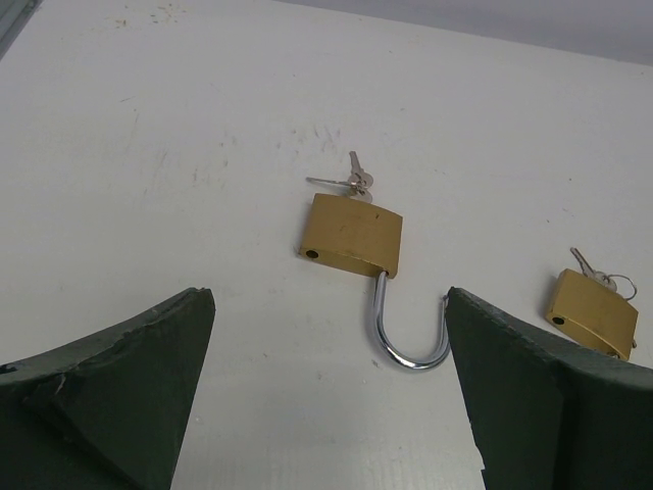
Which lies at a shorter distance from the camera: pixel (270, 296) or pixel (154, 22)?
Pixel (270, 296)

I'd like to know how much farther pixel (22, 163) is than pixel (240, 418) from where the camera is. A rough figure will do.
0.07 metres

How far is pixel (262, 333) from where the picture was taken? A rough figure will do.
0.24 metres

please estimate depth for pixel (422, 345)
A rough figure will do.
0.25 metres

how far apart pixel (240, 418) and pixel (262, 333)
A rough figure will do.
0.05 metres

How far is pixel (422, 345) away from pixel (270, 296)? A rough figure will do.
0.10 metres

